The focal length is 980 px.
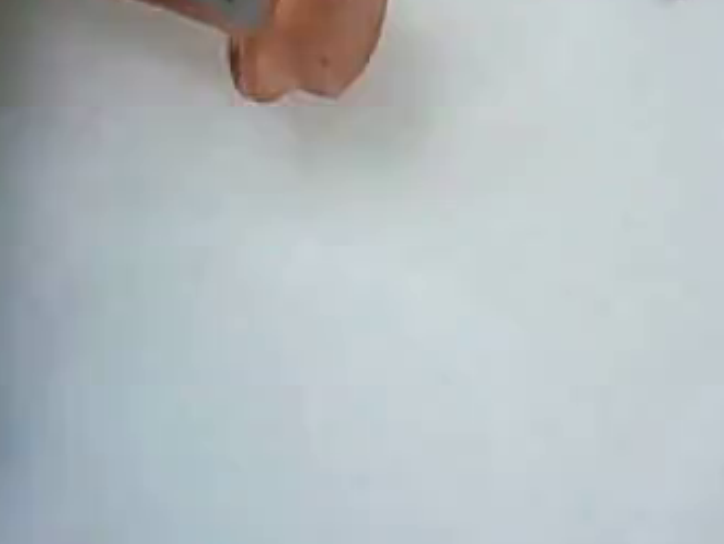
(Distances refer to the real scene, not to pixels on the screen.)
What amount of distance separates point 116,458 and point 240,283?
0.052 meters

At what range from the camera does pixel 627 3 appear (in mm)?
223

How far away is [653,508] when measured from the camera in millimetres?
257

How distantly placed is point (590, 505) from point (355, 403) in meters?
0.065

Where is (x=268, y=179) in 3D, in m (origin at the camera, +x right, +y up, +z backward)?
(-0.022, 0.021, -0.225)

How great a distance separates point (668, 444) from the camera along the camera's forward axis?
0.253 m

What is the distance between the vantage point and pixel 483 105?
226 mm

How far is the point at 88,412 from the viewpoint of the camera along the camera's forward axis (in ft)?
0.770

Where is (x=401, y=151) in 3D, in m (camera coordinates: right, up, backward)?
(0.009, 0.028, -0.226)

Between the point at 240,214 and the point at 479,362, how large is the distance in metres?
0.068

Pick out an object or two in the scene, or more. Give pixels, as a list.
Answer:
- stray bolt [311, 5]

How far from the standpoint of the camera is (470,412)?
0.245m

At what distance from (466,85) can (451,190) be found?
0.081 feet

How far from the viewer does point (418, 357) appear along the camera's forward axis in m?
0.240

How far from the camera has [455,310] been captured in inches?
9.37
